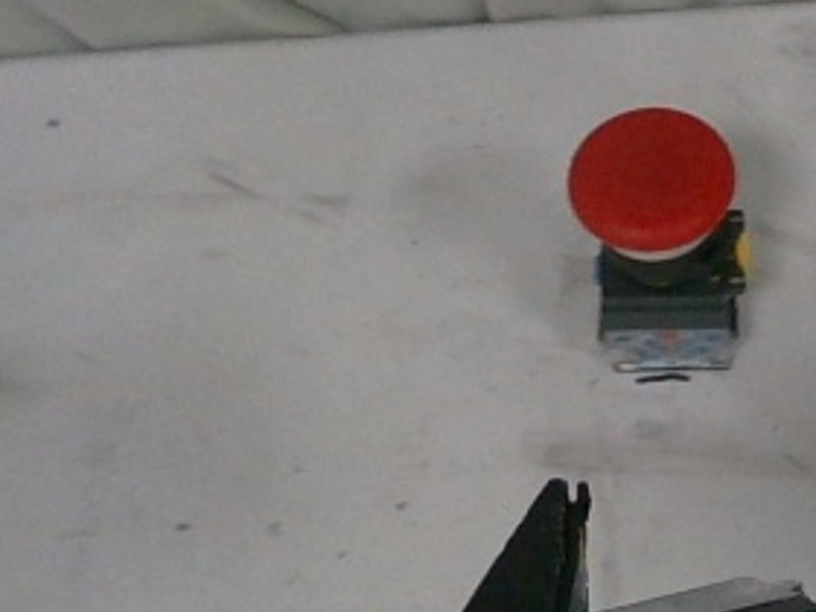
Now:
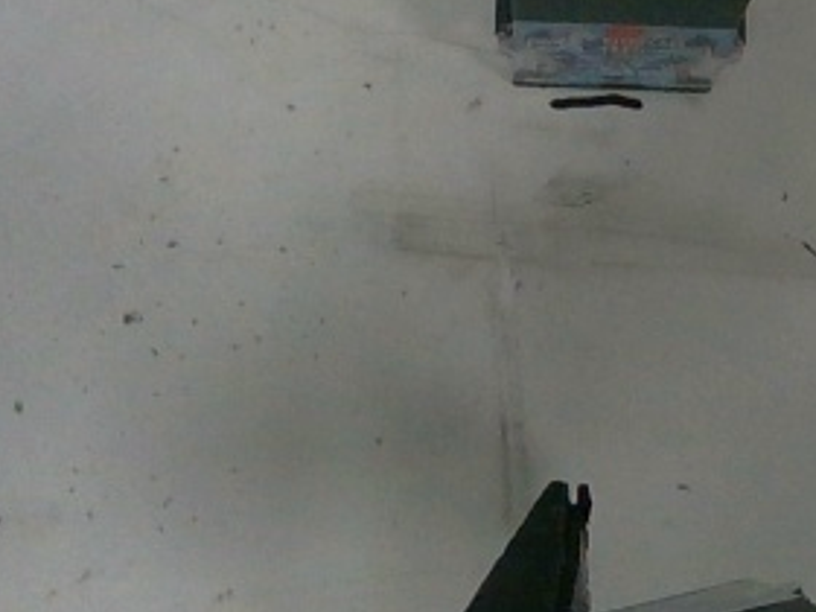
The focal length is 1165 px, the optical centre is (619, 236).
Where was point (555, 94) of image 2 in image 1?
[638, 375]
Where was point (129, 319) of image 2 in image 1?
[400, 507]
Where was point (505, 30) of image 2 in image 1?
[603, 338]
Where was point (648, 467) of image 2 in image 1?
[691, 589]
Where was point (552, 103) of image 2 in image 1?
[636, 380]
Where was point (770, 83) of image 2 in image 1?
[768, 361]
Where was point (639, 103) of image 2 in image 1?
[688, 378]
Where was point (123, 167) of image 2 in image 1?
[401, 425]
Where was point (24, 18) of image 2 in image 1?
[352, 348]
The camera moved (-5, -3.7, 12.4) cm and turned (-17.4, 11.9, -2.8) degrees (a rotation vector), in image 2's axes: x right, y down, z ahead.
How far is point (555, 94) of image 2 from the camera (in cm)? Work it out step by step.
In image 1: (638, 375)
Lens distortion: small
With the camera's turn undone = (638, 375) rotated by (17.4, -11.9, 2.8) degrees = (392, 11)
Parallax in x = 392 - 555 = -163 px
Pixels from centre = 392 - 619 = -227 px
Depth = (focal length * move right - pixels from centre * move ahead) / parallax = (1165 * (-5) - (-227) * 12.4) / (-163) = (-5825 - (-2814.8)) / (-163) = -3010.2 / (-163) = 18.5 cm
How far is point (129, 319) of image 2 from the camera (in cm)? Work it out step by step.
In image 1: (400, 507)
Lens distortion: small
With the camera's turn undone = (400, 507) rotated by (17.4, -11.9, 2.8) degrees = (137, 135)
Parallax in y = 135 - 319 = -184 px
Pixels from centre = 135 - 236 = -101 px
Depth = (focal length * move down - pixels from centre * move ahead) / parallax = (1165 * (-3.7) - (-101) * 12.4) / (-184) = (-4310.5 - (-1252.4)) / (-184) = -3058.1 / (-184) = 16.6 cm
